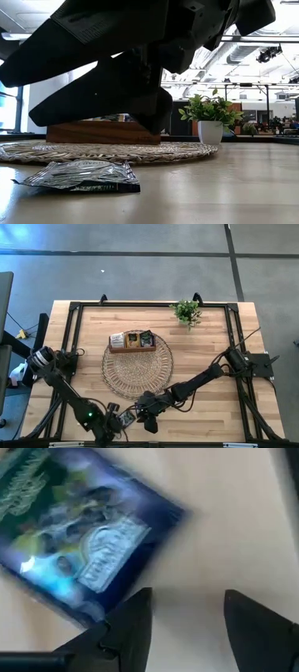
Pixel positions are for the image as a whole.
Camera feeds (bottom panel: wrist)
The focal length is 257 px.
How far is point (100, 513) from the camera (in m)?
0.099
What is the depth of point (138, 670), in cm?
7.9
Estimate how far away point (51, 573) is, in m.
0.099
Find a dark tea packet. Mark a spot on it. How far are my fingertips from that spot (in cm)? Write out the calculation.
Where the fingertips would meet: pixel (193, 602), depth ≈ 11.0 cm
Dark tea packet: pixel (69, 536), depth ≈ 9.9 cm
Ahead = object depth - fingertip depth = 9.9 - 11.0 = -1.1 cm
Right of the fingertips ≈ -4.9 cm
Down from the fingertips ≈ -2.7 cm
Distance = √(ahead² + right² + down²) = √((-1.1)² + (-4.9)² + (-2.7)²) = 5.7 cm
